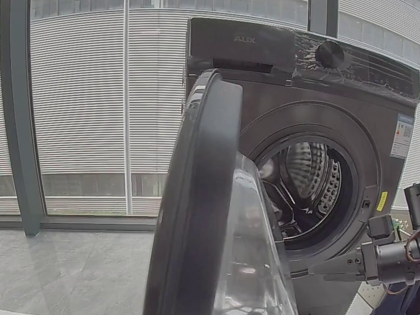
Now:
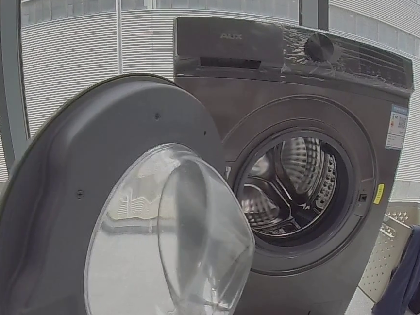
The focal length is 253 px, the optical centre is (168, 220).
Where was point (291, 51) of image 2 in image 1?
[303, 57]
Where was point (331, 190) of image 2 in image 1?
[335, 195]
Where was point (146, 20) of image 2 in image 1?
[153, 18]
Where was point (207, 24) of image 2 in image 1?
[220, 26]
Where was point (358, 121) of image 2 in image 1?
[364, 128]
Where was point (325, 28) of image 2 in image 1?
[334, 34]
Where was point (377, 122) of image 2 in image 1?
[383, 130]
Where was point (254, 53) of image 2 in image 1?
[266, 57]
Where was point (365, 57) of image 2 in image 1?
[374, 66]
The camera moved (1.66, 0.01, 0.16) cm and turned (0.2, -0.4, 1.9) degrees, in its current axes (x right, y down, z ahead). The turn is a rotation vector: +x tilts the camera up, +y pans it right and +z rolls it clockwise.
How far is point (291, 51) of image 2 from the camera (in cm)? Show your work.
In image 1: (303, 57)
Lens distortion: too large to triangulate
Estimated depth ≈ 40.9 cm
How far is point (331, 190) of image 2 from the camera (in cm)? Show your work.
In image 1: (335, 195)
Lens distortion: too large to triangulate
Estimated depth ≈ 60.0 cm
